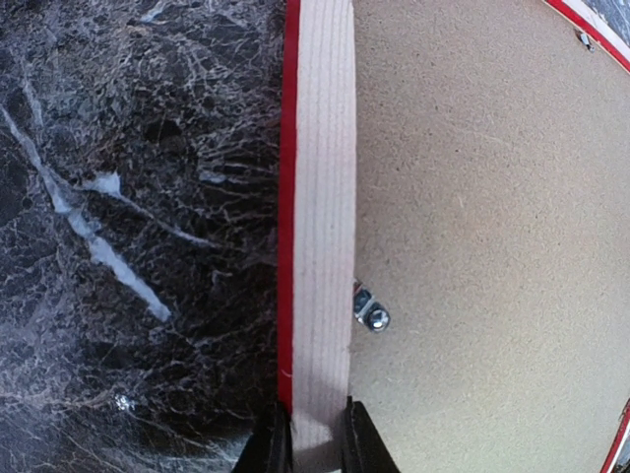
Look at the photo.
> How much distance separates the camera from the surface at column 538, row 197?
~112 millimetres
> Depth of the surface at column 403, row 242 from the viewer?
~99 millimetres
> For this image, determine the depth of the surface at column 556, row 53.
~113 millimetres
